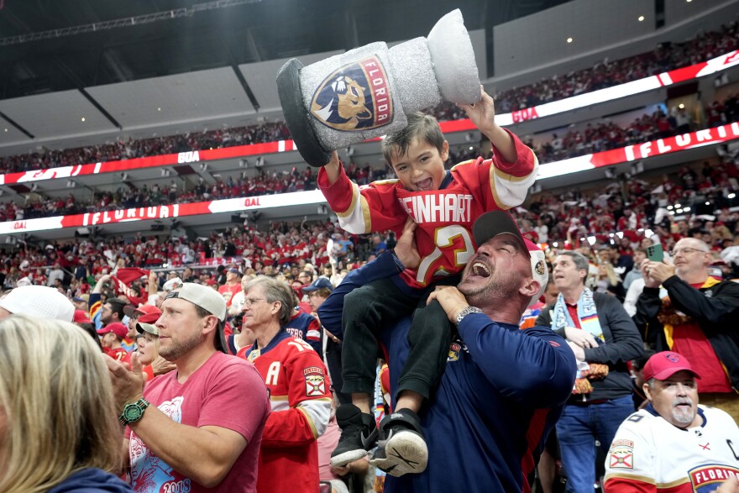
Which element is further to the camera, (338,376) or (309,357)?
(338,376)

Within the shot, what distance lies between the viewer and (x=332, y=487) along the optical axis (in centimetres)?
298

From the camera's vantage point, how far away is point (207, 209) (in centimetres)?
2162

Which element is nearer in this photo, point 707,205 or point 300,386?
point 300,386

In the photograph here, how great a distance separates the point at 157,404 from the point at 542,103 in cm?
2089

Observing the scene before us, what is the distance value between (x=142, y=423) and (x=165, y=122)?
88.0 feet

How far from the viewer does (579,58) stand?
868 inches

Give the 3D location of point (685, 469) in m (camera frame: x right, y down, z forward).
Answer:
(1.46, 1.03, 2.32)

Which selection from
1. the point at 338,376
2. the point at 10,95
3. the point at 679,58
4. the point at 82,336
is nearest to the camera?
the point at 82,336

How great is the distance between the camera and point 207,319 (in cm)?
226

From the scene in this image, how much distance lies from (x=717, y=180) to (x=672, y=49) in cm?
683

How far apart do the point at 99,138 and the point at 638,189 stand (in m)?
25.3

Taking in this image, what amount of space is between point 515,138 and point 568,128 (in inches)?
884

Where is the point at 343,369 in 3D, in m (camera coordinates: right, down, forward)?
(-0.10, 0.46, 1.87)

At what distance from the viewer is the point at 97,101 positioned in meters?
23.7

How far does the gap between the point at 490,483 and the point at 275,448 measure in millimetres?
1336

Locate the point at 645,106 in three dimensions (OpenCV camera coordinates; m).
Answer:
(11.49, -5.84, 20.94)

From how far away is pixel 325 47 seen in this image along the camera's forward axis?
2133 centimetres

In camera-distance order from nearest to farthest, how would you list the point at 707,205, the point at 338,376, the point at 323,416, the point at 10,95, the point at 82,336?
the point at 82,336
the point at 323,416
the point at 338,376
the point at 707,205
the point at 10,95

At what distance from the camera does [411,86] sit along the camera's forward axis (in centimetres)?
146

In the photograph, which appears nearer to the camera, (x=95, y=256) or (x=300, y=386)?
(x=300, y=386)

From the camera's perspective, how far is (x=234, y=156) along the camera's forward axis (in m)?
22.6

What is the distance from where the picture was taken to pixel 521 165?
1.78 m
